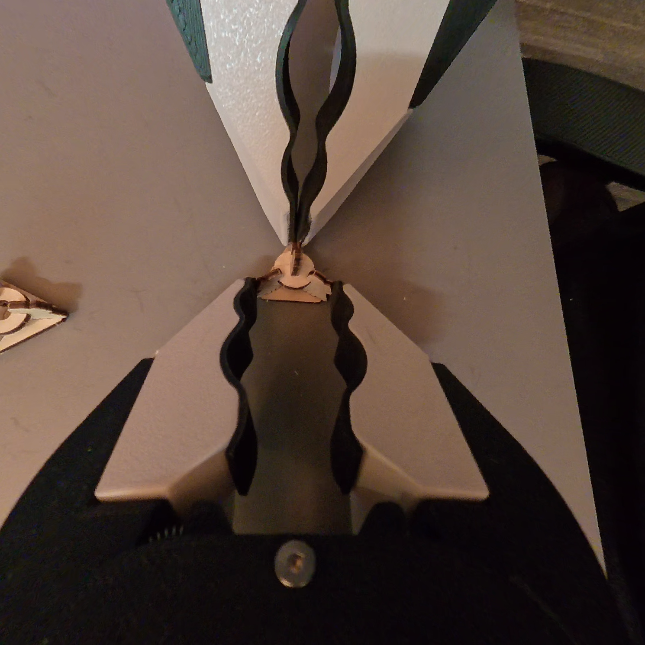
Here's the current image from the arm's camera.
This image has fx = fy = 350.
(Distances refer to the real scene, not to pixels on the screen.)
Input: How far is the spot at pixel <396, 114> to the spot at pixel <585, 352>?
Output: ~16.1 centimetres
Input: Does the spot at pixel <16, 247> fall at a range of less than 20 centimetres from the camera?
Output: yes
Input: The spot at pixel <635, 330> closer than the spot at pixel <396, 114>?
Output: no
Input: What distance is the spot at pixel <456, 12> from the camera at?
Output: ~8.7 centimetres
Input: what depth is the spot at pixel <585, 352> at
Output: ~18.9 centimetres
Input: How far off is the spot at pixel <635, 330> from the spot at pixel <456, 12>?
Output: ~16.4 centimetres
Input: Next, the distance between the spot at pixel <282, 183> and the spot at pixel <16, 247>.
Output: ~11.4 centimetres
Input: Estimate the distance from the camera to the spot at pixel <282, 183>.
Output: ~11.7 centimetres
